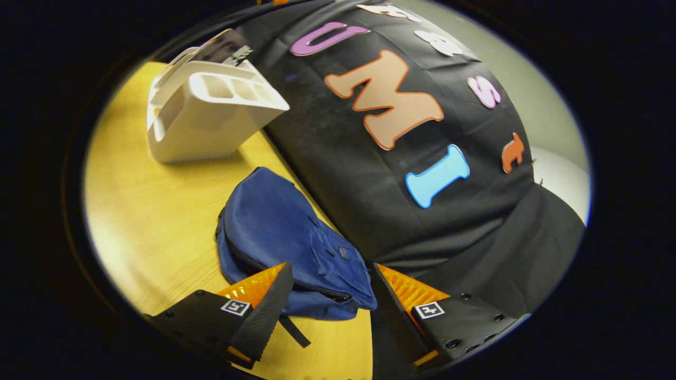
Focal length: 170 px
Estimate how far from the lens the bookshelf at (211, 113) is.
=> 0.145 meters
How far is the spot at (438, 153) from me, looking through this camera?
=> 0.547 meters
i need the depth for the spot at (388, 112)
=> 0.493 meters
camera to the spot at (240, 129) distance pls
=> 0.241 meters
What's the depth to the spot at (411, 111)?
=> 0.484 meters
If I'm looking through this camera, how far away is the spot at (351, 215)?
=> 0.682 meters
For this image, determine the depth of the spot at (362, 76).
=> 0.443 meters
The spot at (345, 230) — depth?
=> 0.734 meters
